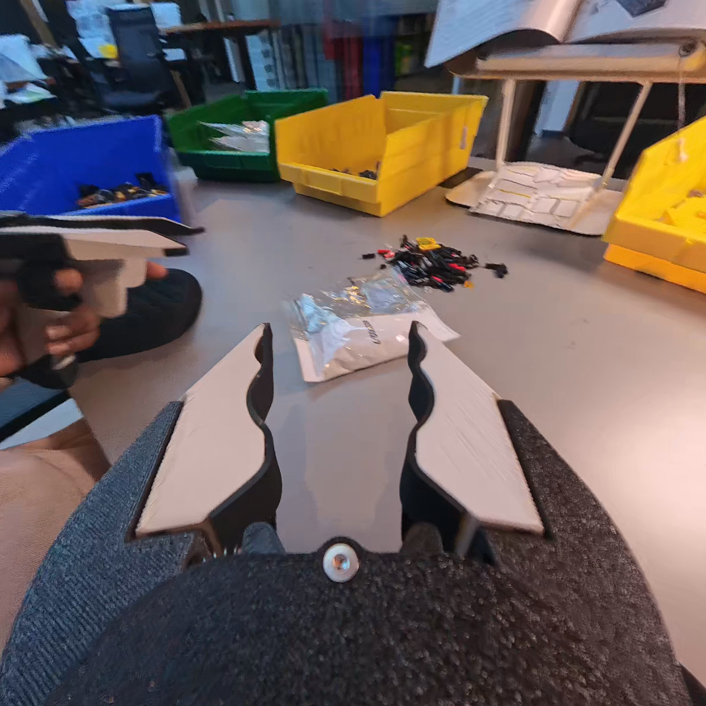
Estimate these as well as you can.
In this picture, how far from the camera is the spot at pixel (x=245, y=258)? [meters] 0.407
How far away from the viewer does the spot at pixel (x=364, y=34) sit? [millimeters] 3905
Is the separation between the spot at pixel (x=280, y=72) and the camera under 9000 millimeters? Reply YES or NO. YES
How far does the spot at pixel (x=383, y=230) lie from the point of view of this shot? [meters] 0.443
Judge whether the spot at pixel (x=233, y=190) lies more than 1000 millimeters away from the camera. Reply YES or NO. NO
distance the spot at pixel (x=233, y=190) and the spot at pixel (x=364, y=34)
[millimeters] 4866
